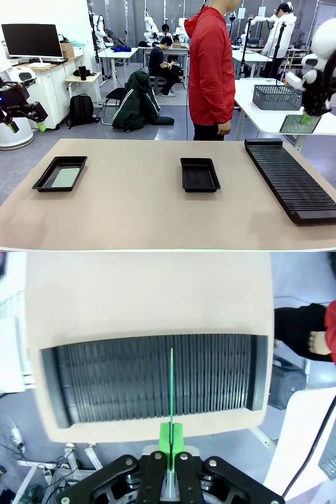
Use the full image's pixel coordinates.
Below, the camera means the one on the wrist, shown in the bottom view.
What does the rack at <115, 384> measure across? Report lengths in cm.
17.7 cm
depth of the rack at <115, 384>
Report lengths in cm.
37.8 cm
